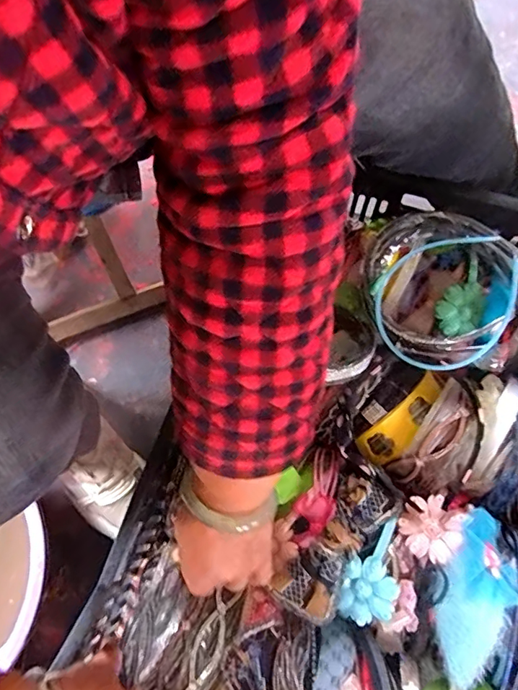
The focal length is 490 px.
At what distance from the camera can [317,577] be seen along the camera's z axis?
0.41 m

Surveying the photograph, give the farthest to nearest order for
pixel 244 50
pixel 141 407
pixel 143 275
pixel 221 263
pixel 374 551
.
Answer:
1. pixel 143 275
2. pixel 141 407
3. pixel 374 551
4. pixel 221 263
5. pixel 244 50

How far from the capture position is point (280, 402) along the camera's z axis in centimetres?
29.7

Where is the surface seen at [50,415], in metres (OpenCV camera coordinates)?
(-0.113, 0.038, 0.263)

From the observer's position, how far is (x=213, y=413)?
30.5 cm

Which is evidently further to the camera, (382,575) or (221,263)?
(382,575)

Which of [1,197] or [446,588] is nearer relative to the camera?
[1,197]

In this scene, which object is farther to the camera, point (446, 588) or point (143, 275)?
point (143, 275)

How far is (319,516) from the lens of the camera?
444 mm

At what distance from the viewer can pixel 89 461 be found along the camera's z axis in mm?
562

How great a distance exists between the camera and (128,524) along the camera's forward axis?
0.41m

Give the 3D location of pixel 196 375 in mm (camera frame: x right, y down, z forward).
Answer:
(-38, 18, 298)

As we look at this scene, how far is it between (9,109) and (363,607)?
436 millimetres

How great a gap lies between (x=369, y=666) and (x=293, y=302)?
338 millimetres

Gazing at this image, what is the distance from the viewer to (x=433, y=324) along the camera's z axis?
0.51m

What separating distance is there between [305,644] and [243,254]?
0.35 meters

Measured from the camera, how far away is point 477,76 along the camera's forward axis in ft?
1.28

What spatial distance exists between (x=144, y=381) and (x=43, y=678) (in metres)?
0.40

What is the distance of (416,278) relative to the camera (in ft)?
1.81

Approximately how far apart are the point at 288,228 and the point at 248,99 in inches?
2.41

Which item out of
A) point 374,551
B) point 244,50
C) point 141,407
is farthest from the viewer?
point 141,407

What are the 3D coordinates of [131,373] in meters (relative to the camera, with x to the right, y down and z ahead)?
(-0.175, 0.039, 0.668)

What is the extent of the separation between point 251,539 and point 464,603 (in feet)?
0.59
